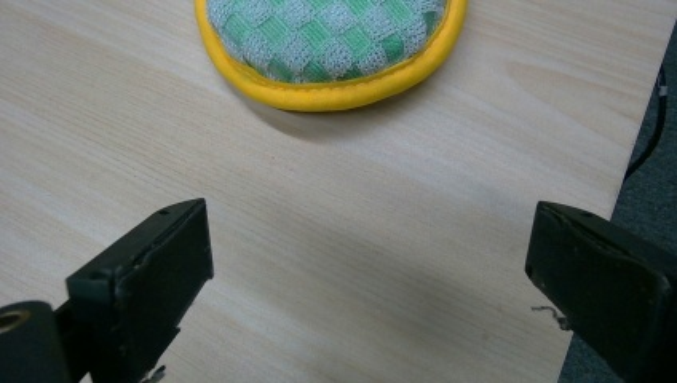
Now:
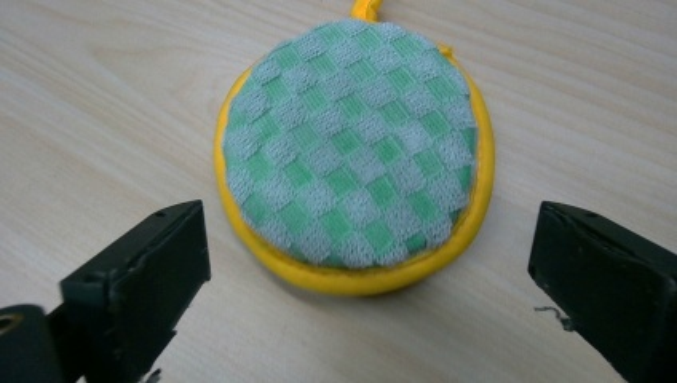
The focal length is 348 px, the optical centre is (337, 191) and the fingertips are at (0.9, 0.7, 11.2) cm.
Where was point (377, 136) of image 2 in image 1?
out of view
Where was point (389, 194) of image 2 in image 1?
[365, 3]
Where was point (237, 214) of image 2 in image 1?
[218, 45]
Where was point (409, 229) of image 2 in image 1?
[385, 29]
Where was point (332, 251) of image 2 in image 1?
[312, 56]
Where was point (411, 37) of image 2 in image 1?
out of view
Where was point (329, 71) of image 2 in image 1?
out of view
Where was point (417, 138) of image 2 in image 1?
out of view
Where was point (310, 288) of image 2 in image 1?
[294, 106]
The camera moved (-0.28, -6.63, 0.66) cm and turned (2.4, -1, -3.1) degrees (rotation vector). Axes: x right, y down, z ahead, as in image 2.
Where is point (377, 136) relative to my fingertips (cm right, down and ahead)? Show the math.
In image 1: out of view, so can't triangulate
Depth ≈ 13.1 cm
Right of the camera = (x - centre x) × depth / focal length = (377 - 337) × 13.1 / 348 = 1.5 cm
Down from the camera = (y - centre y) × depth / focal length = (136 - 191) × 13.1 / 348 = -2.1 cm
Offset = (right, down, depth) - fingertips = (1.5, -2.1, 13.1) - (0.9, 0.7, 11.2) = (0.6, -2.8, 1.9) cm
Between the fingers? no
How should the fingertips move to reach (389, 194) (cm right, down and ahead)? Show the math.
In image 1: (365, 3)
Lens distortion: small
Corrected for the turn = (365, 3) rotated by (-2.4, 1, 3.1) degrees = (380, 23)
Disparity in y = 23 - 194 = -171 px
Pixels from centre = 23 - 191 = -168 px
Depth = (focal length × move down - pixels from centre × move ahead) / disparity = (348 × (-6.63) - (-168) × 0.66) / (-171) = (-2307.24 - (-110.88)) / (-171) = -2196.36 / (-171) = 12.8 cm
Right of the camera = (x - centre x) × depth / focal length = (389 - 337) × 12.8 / 348 = 1.9 cm
Down from the camera = (y - centre y) × depth / focal length = (194 - 191) × 12.8 / 348 = 0.1 cm
Offset = (right, down, depth) - fingertips = (1.9, 0.1, 12.8) - (0.9, 0.7, 11.2) = (1.0, -0.6, 1.6) cm
Between the fingers? no
